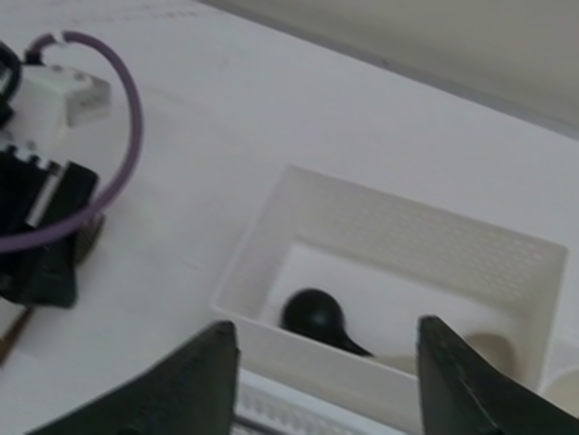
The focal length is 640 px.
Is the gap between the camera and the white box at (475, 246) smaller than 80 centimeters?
Yes
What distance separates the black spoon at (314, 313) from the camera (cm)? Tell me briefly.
Approximately 45.1 centimeters.
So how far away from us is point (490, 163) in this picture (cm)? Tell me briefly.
Somewhere near 55.4 centimeters.
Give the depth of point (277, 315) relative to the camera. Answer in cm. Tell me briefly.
About 48.2 centimeters from the camera.
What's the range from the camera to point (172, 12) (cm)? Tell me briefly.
Depth: 69.8 centimeters.
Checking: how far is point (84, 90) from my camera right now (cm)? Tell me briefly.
42.8 centimeters, roughly.
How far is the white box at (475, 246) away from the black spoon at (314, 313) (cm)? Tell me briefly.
Close to 12.3 centimeters.
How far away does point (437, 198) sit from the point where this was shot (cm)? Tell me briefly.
Looks like 53.7 centimeters.
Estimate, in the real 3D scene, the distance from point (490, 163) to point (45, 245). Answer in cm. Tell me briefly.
Just about 36.6 centimeters.
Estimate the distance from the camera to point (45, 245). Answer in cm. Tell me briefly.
Roughly 41.7 centimeters.
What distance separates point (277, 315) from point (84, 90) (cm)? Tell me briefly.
About 20.7 centimeters apart.
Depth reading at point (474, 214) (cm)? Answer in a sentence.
It's roughly 52.7 centimeters from the lens.
